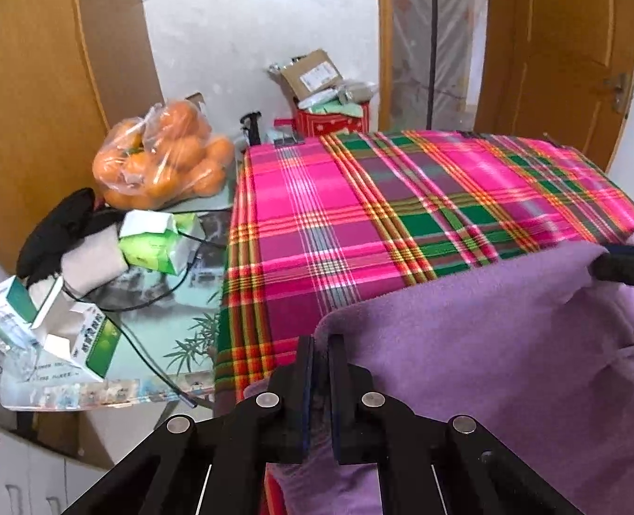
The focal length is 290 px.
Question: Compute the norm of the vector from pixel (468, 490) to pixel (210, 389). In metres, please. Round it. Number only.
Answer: 0.32

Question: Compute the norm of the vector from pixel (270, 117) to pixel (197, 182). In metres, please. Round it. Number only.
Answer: 0.80

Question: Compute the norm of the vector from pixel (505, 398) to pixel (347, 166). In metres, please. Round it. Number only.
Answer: 0.32

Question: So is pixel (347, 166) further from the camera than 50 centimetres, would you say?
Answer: No

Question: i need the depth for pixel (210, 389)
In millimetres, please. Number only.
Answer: 298

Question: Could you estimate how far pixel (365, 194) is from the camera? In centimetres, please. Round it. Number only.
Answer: 32

